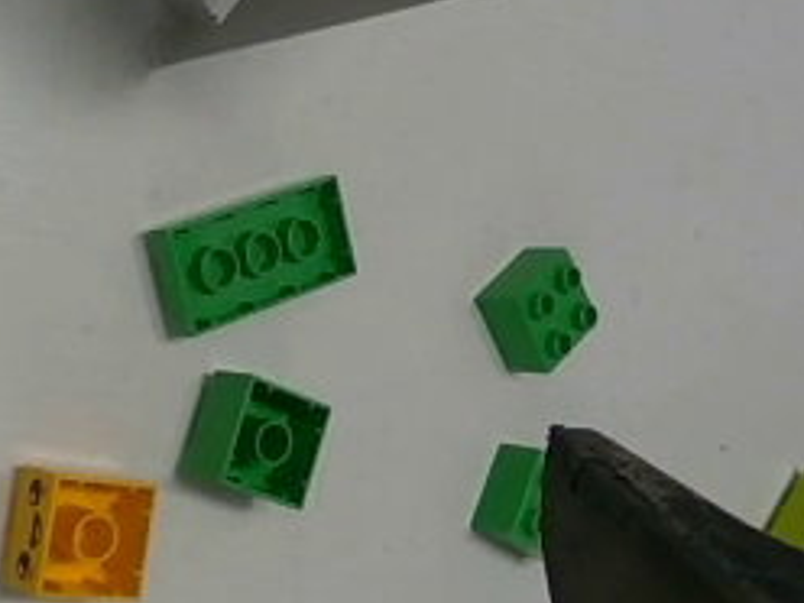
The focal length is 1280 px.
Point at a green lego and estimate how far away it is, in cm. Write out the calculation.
Pixel: (277, 248)
Opposite edges: (237, 207), (268, 305)
Apparent span = √((268 - 237)² + (305 - 207)²) = 103 px
Actual span ≈ 3.1 cm
Distance from the camera = focal length × actual span / apparent span = 1280 × 3.1 / 103 = 38.5 cm
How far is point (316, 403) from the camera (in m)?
0.370
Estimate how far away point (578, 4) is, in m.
0.468
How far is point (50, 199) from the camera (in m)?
0.345
